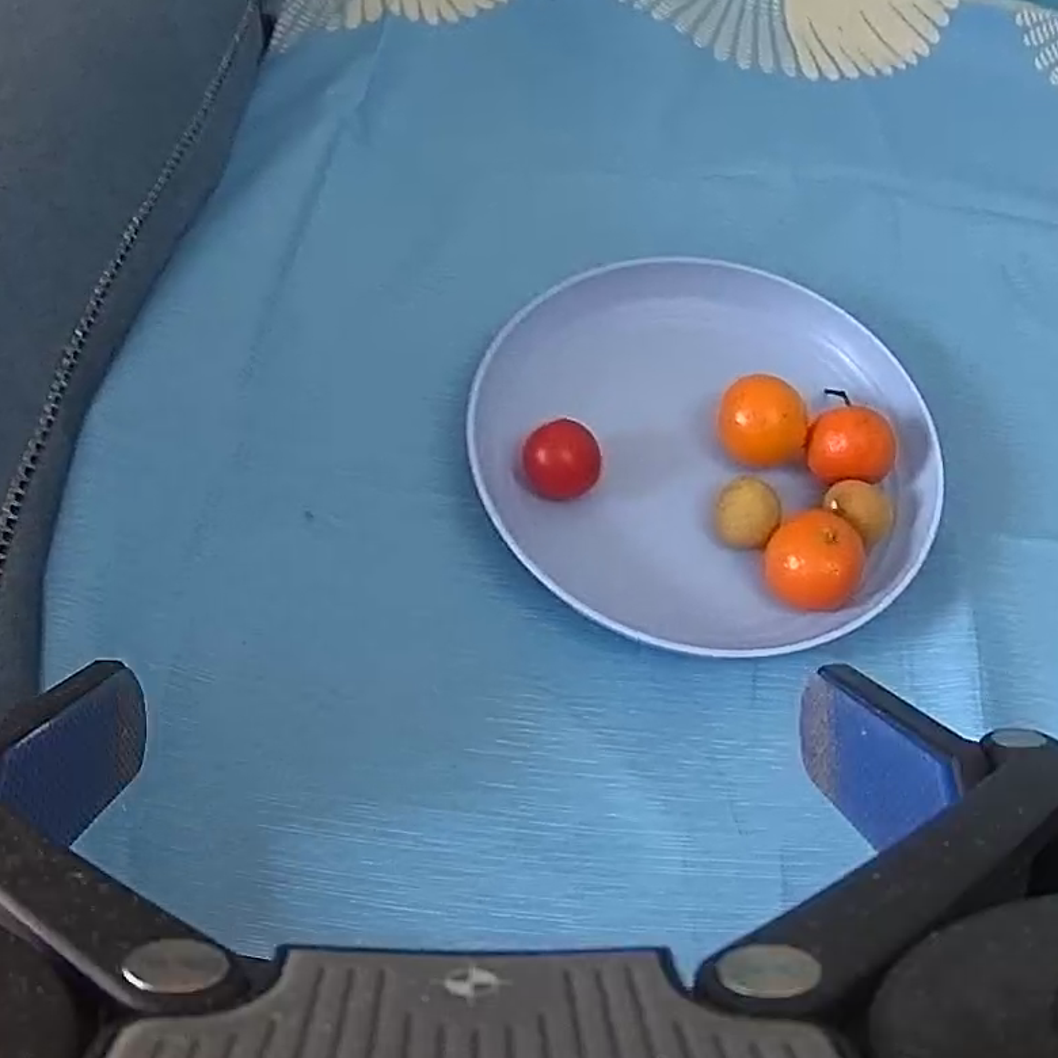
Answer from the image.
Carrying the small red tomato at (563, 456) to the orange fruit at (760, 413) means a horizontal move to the right in the frame.
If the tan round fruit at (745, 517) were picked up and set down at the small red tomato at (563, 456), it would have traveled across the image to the left.
